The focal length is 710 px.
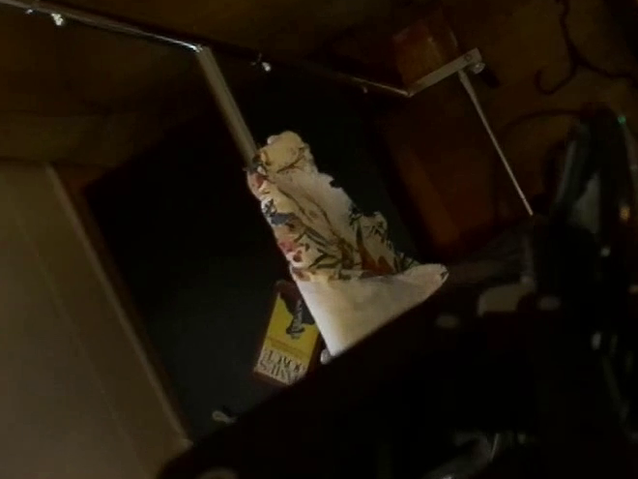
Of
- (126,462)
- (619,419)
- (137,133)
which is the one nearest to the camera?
(619,419)

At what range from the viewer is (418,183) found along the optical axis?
1.637 meters

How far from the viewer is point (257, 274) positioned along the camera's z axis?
127.4 centimetres

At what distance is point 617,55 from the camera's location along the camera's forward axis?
1.419 metres

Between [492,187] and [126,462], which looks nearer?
[492,187]

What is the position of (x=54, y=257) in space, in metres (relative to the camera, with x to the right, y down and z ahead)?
(-0.627, 0.041, 1.843)

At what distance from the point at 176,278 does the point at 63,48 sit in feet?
1.568

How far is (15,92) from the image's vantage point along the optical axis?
131.8 cm

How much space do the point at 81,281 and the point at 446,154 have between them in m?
0.960

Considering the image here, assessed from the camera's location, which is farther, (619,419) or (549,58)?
(549,58)

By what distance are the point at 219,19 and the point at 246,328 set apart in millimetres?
544

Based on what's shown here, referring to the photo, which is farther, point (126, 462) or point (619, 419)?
point (126, 462)

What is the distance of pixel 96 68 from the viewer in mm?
1371

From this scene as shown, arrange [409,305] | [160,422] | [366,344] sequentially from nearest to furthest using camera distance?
[366,344] → [409,305] → [160,422]

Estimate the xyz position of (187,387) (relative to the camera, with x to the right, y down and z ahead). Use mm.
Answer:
(-237, 272, 1386)

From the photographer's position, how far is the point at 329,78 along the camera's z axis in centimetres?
114.5

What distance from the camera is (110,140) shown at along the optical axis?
159.0 cm

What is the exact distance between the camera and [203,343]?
1351mm

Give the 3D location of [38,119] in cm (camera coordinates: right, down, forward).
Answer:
(-48.9, -21.5, 134.4)

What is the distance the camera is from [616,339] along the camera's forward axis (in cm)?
12.2

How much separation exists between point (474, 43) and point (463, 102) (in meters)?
0.135

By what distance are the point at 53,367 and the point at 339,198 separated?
104.8 cm

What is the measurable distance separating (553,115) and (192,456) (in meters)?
1.526
